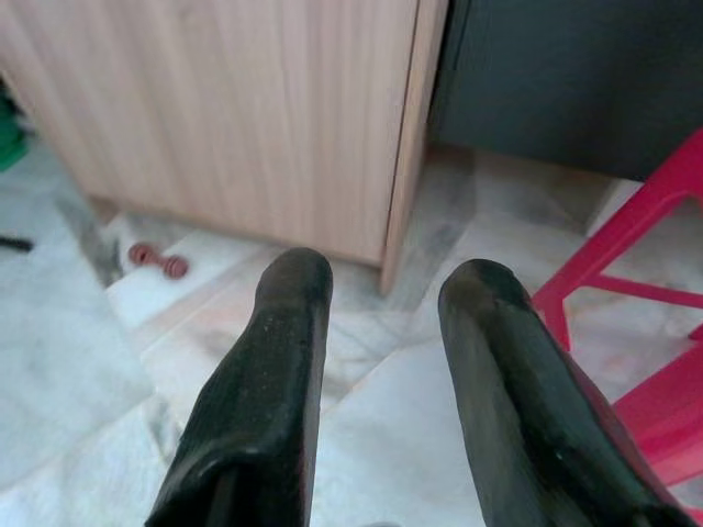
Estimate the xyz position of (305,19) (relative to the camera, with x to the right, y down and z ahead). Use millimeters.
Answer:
(-45, -237, 438)

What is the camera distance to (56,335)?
0.717m

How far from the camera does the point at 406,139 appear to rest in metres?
0.514

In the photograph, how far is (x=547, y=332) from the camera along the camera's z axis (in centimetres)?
7.3

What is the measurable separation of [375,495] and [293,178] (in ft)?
1.433

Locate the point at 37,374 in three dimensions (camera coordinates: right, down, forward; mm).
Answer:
(-473, 172, 672)

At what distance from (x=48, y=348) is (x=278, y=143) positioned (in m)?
0.495

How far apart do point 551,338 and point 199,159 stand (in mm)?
641

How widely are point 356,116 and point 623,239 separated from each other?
1.134 feet

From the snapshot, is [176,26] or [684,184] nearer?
[684,184]

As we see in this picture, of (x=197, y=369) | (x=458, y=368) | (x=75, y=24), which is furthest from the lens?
(x=197, y=369)

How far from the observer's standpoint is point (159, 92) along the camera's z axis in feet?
1.849

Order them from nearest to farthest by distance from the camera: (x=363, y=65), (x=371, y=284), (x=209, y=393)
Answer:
(x=209, y=393) < (x=363, y=65) < (x=371, y=284)

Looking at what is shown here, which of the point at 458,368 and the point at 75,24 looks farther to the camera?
the point at 75,24

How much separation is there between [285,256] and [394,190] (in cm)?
48.9

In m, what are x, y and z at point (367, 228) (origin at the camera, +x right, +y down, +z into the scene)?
(0.022, -0.046, 0.653)

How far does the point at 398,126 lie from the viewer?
50.4cm

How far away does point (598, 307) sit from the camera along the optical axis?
79.2 centimetres

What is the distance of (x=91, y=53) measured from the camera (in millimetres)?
546

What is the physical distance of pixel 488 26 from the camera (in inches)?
21.74

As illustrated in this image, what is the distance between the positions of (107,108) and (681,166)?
2.268ft

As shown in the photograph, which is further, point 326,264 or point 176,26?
point 176,26

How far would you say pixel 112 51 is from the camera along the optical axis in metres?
0.536
